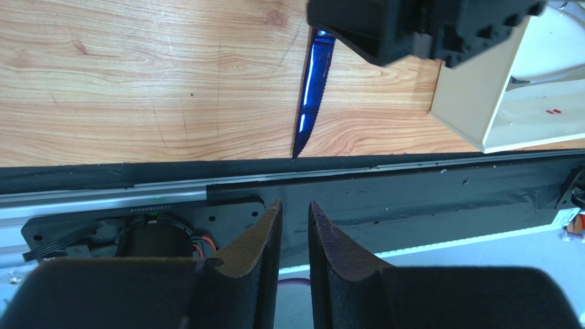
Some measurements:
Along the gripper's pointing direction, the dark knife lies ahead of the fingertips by 133 mm.
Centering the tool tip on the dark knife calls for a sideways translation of 16 mm right.
